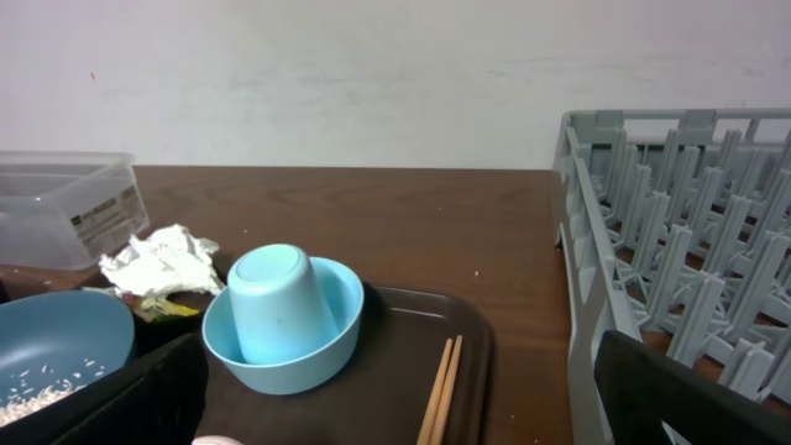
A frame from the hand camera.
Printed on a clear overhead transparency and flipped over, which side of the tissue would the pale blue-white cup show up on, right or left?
left

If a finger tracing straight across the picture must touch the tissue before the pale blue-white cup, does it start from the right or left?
left

